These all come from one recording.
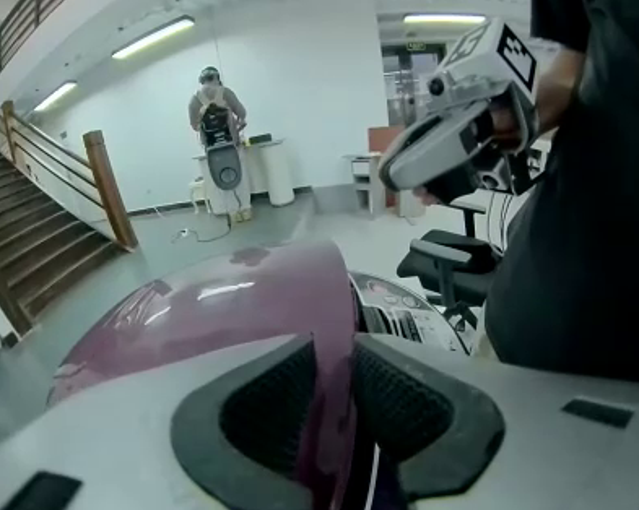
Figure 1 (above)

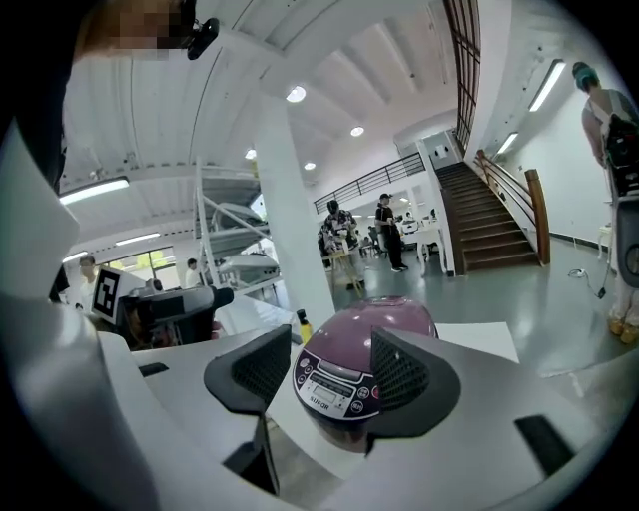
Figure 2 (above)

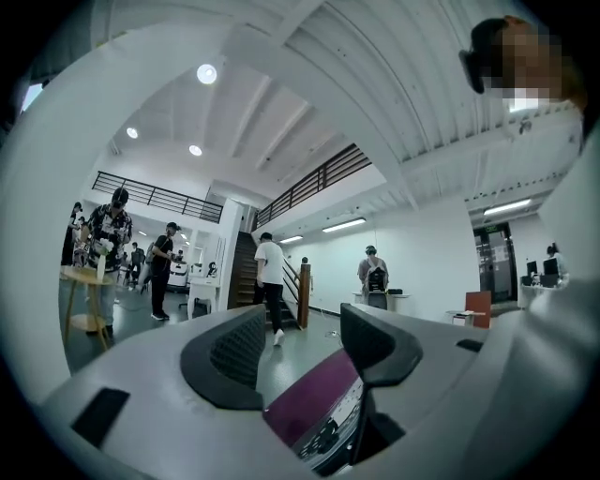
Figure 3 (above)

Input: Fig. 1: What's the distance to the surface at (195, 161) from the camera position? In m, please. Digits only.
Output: 3.01
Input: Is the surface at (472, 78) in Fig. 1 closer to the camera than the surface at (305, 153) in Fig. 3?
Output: yes
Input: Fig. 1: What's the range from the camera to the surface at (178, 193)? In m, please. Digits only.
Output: 3.28
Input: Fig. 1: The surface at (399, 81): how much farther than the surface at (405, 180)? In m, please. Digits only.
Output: 4.18
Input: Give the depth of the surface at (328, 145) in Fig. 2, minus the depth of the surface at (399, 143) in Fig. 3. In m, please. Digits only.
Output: 5.35
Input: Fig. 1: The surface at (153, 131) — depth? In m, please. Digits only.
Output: 2.83
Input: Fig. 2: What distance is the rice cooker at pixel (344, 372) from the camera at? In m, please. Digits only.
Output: 0.20
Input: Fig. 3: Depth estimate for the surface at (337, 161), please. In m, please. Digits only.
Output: 2.94
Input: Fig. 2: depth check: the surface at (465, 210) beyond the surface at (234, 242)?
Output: yes
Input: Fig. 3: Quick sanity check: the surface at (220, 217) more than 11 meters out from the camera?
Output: no
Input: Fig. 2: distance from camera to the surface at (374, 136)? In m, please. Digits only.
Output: 5.66
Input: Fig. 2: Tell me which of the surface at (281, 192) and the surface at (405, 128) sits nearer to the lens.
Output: surface at (281, 192)
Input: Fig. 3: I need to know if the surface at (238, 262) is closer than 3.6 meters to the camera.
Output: yes
